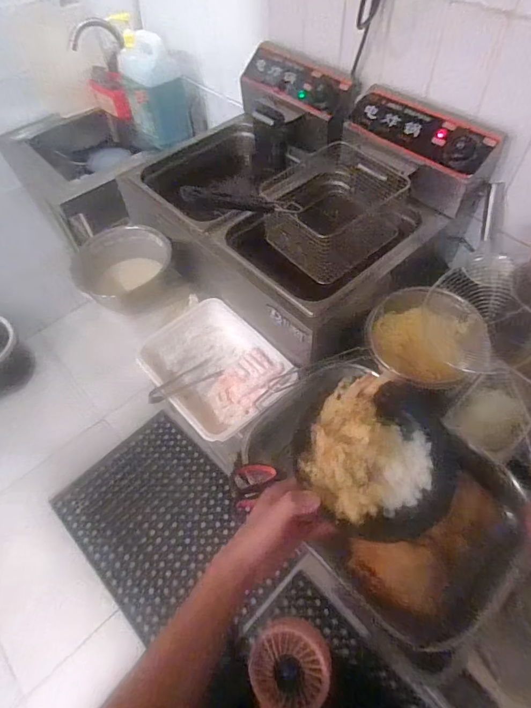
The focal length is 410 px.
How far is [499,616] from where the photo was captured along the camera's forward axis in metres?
0.52

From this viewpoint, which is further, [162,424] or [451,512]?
[162,424]

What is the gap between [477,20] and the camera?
1.964 feet

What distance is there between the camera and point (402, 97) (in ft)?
2.38

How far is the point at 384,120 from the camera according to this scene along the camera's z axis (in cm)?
72.6

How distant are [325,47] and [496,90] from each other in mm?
356

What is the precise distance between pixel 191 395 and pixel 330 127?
0.57m

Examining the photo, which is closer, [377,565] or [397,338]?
[377,565]

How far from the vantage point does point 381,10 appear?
0.69m

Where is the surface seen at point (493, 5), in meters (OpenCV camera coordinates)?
(0.321, -0.491, 0.574)

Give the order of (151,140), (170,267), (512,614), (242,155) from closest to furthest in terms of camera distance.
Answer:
(512,614), (170,267), (242,155), (151,140)

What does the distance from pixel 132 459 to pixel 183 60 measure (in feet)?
4.16

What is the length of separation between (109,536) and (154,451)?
12.17 inches

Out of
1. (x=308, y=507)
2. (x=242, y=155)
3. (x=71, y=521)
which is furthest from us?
(x=71, y=521)

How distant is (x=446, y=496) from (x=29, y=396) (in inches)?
66.62

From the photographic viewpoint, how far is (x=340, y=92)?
0.76 metres

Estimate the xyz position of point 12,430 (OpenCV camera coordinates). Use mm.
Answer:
(-1032, 312, 1659)

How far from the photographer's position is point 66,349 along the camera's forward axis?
1.79 meters

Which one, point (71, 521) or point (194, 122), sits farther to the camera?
point (71, 521)

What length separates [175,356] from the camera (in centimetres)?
75.2

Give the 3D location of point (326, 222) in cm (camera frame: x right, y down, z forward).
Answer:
(11.9, -25.5, 78.7)

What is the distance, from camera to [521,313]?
25.06 inches

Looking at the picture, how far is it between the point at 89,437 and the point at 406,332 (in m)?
1.30
